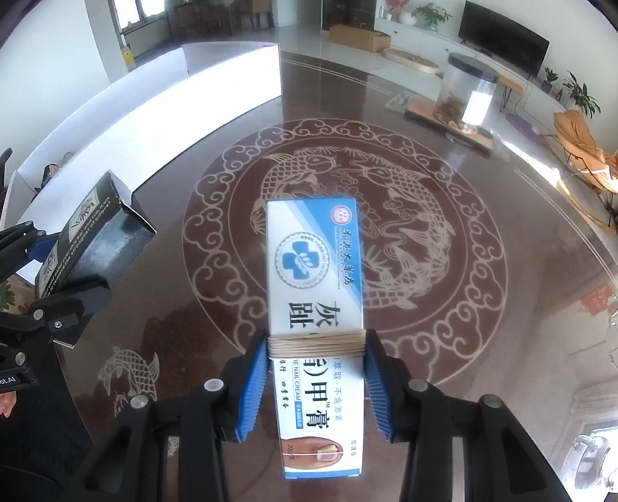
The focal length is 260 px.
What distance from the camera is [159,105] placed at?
23.0cm

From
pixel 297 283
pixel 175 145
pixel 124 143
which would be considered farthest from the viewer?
pixel 175 145

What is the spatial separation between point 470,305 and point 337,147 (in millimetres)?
230

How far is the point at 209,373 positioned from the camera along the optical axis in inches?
6.62

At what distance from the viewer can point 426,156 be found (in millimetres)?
293

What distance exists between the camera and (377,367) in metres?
0.09

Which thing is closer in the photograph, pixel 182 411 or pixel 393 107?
pixel 182 411

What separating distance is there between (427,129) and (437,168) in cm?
9.7

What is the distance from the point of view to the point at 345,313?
0.11 metres

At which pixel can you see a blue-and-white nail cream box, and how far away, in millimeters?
[316, 275], 114 millimeters

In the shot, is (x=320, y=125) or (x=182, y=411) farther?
(x=320, y=125)

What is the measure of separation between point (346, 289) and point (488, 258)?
0.20 meters

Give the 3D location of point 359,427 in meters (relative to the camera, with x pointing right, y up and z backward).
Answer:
(0.023, -0.081, -0.097)

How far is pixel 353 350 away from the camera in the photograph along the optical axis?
0.11m

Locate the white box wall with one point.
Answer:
(209, 105)

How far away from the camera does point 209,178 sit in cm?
27.3

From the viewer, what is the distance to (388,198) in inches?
9.95

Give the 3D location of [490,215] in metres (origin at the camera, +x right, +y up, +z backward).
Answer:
(0.212, 0.046, -0.245)

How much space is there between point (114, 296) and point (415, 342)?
0.921 ft
